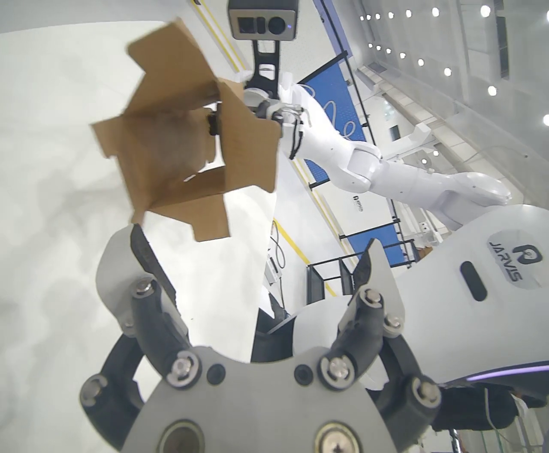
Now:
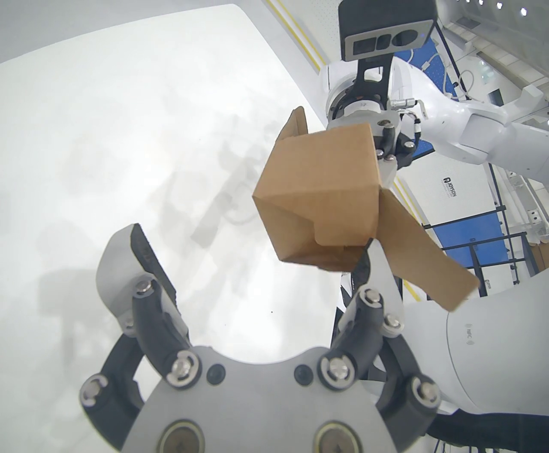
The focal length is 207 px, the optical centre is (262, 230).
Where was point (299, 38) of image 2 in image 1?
[233, 60]
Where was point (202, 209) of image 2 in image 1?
[117, 218]
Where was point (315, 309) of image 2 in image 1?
[237, 313]
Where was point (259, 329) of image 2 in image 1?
hidden
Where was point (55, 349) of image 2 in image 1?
out of view
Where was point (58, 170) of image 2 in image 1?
out of view
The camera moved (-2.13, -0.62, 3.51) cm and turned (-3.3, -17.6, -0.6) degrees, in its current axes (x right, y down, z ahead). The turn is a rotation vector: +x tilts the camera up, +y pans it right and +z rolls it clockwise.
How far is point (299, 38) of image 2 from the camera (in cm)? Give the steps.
Same point in image 1: (233, 60)
Lens distortion: too large to triangulate
Depth by eye ≈ 230.7 cm
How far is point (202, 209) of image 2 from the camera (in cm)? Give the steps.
Same point in image 1: (117, 218)
Lens distortion: small
With the camera's turn undone = (117, 218) rotated by (3.3, 17.6, 0.6) degrees = (197, 207)
Disparity in x = 197 − 202 = -5 px, too small to triangulate
Depth by eye ≈ 27.8 cm
